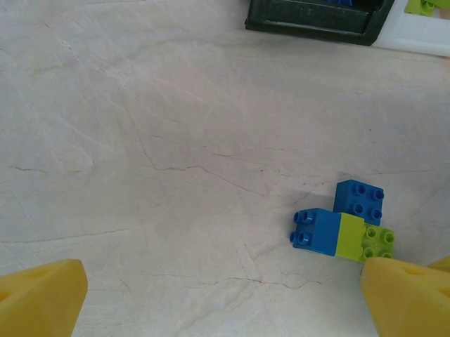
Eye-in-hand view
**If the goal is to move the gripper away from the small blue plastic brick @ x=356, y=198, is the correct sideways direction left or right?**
left

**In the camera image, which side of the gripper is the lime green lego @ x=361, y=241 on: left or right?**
right

